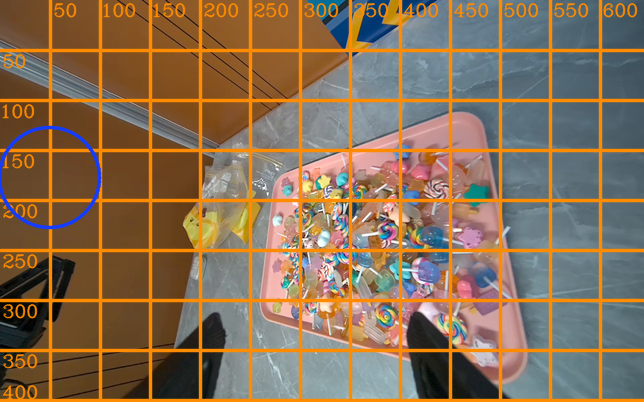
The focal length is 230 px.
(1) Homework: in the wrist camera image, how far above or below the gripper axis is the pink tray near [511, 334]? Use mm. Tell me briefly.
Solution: Shift 109 mm down to line up.
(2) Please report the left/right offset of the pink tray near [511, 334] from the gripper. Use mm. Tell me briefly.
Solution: It's 177 mm to the right.
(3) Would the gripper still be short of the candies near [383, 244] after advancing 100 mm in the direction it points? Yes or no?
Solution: yes
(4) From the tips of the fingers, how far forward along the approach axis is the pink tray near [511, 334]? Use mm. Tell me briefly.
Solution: 70 mm more.
